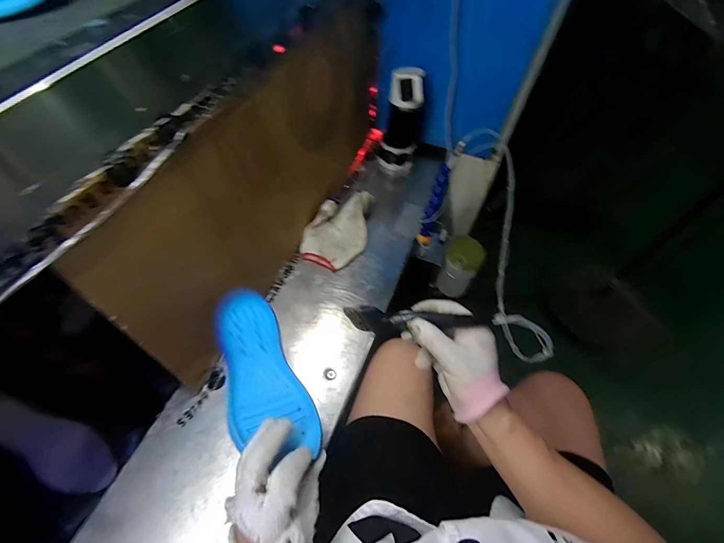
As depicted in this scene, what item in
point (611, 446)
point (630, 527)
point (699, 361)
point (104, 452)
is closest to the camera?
point (630, 527)

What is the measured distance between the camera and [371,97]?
813 mm

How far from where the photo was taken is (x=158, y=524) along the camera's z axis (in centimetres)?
44.7

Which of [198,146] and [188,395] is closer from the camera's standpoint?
[198,146]

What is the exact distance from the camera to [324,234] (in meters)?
0.692

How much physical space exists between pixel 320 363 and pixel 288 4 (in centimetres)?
49.9

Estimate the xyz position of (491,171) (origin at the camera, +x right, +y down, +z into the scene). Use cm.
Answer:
(30.7, -23.6, 86.4)

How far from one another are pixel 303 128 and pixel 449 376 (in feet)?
1.447

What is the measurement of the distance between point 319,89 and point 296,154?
118 mm

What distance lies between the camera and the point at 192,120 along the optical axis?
371mm

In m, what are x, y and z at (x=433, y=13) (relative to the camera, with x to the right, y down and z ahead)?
(0.126, -0.454, 0.643)

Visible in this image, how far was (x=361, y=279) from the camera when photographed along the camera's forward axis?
0.657m

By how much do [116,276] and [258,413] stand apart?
20.0 cm

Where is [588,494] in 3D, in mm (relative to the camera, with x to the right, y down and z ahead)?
(204, 201, 329)

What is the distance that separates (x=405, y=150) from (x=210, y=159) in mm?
482

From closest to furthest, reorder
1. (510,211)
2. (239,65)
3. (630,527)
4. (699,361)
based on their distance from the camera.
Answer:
(630,527) < (239,65) < (510,211) < (699,361)

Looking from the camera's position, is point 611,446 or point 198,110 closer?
point 198,110

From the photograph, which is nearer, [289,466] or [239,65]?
[289,466]

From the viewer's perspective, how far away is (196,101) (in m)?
0.377

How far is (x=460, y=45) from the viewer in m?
0.665

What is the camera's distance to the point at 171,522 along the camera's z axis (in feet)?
1.474

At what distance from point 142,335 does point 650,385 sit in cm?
177.3

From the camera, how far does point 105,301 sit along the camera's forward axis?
340mm
